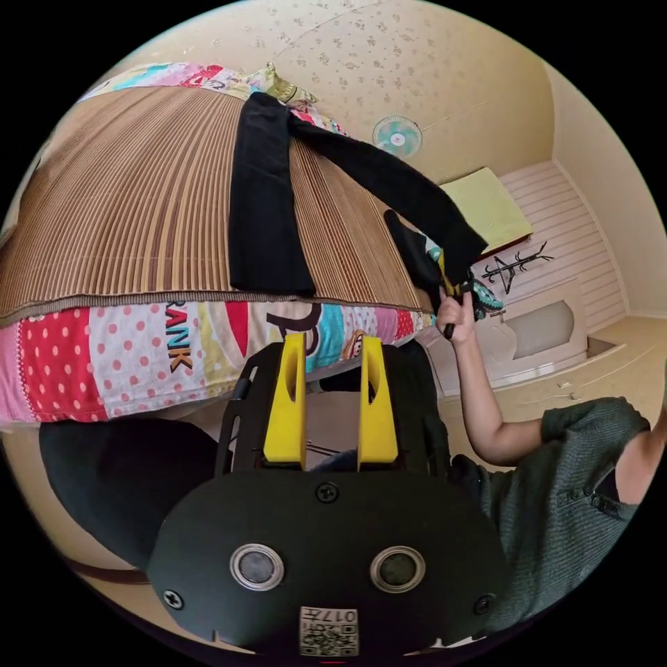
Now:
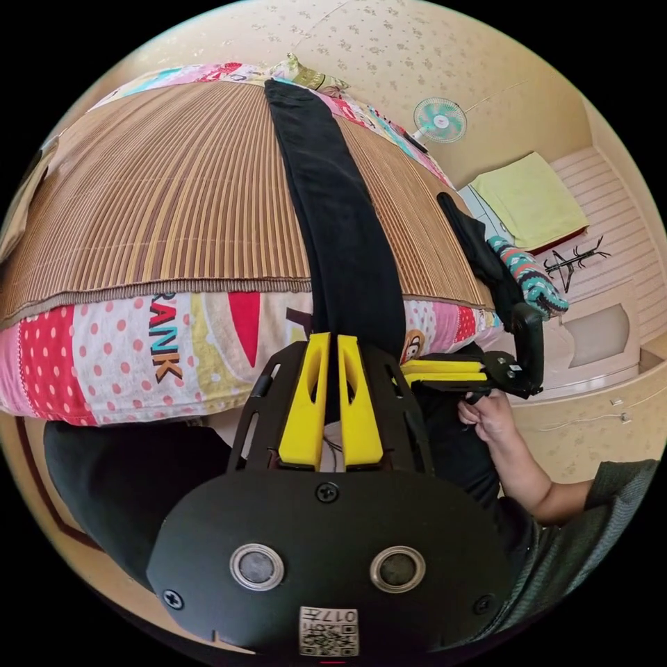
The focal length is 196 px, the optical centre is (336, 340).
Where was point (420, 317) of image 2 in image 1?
[363, 319]
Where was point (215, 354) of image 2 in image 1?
[218, 348]
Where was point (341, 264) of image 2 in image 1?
[304, 280]
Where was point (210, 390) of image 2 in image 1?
[212, 377]
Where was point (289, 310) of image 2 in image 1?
[269, 315]
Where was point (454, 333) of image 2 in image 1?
[394, 332]
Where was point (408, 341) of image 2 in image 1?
[354, 338]
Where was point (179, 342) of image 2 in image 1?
[191, 339]
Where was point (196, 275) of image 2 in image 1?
[200, 287]
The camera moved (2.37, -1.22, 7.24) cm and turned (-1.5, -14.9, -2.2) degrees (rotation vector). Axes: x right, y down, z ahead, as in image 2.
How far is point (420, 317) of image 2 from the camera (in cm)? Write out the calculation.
Match in image 1: (363, 319)
Lens distortion: small
With the camera's turn undone = (363, 319) rotated by (1.5, 14.9, 2.2) degrees = (419, 314)
Disparity in y = 314 - 317 = -3 px, too small to triangulate
Depth ≈ 29.3 cm
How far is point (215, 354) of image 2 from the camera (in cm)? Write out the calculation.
Match in image 1: (218, 348)
Lens distortion: too large to triangulate
Depth ≈ 14.2 cm
